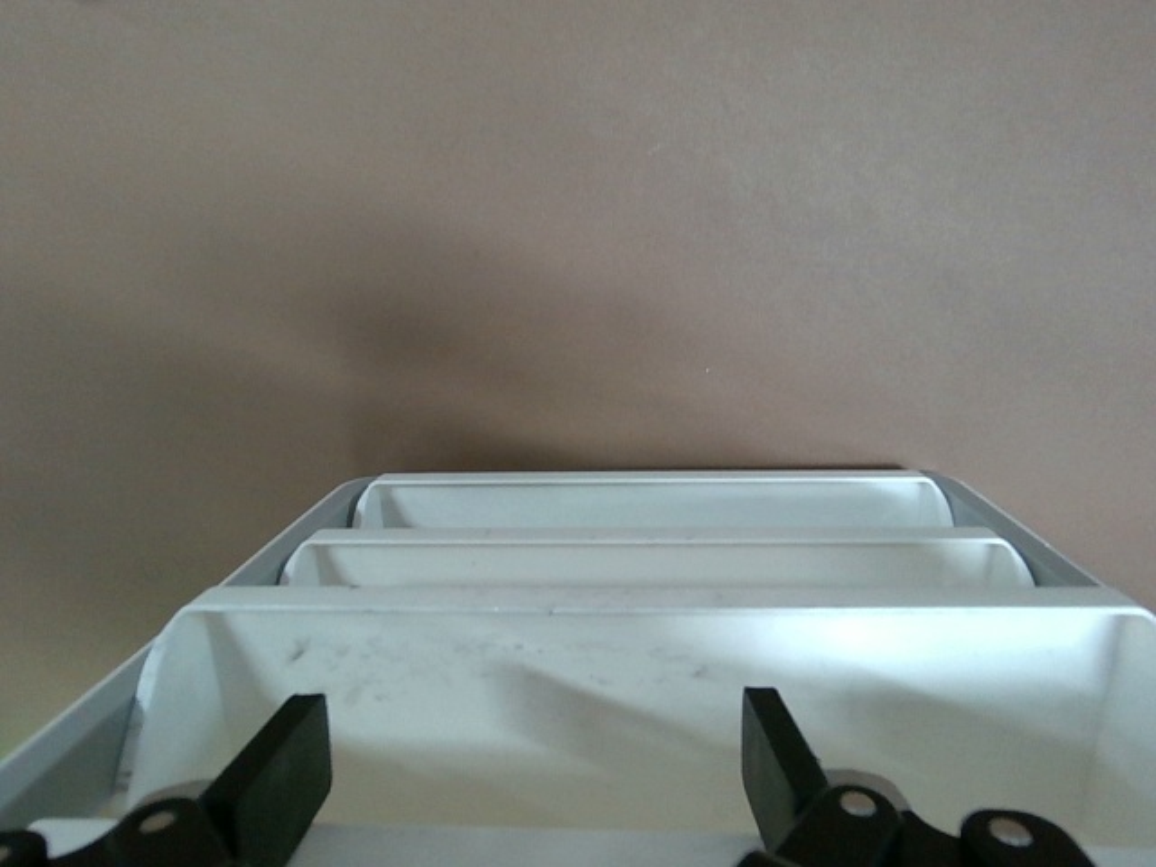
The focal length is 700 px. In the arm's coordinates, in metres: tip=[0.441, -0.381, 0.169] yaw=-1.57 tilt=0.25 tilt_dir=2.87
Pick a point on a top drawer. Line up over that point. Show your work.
Top drawer: at (633, 678)
Spot straight below the gripper: (539, 706)
Offset right in the image ~ 0.022 m
Offset up in the image ~ -0.009 m (as if seen from straight overhead; perspective puts the point's pixel above the landing spot)
Image right, in the arm's axes = (cos(yaw), sin(yaw)) = (cos(-1.57), sin(-1.57)) = (0.001, -1.000)
Image up, in the arm's axes = (-sin(yaw), cos(yaw)) = (1.000, 0.001)
Move = offset right * image right + offset up * image up = 0.022 * (0.001, -1.000) + (-0.009) * (1.000, 0.001) = (-0.009, -0.022) m
New position = tip + move = (0.441, -0.381) + (-0.009, -0.022) = (0.432, -0.403) m
Length of the move = sqrt((-0.009)**2 + (-0.022)**2) = 0.024 m
Lined up before moving (within 0.02 m)? 0.024 >= 0.02, so no
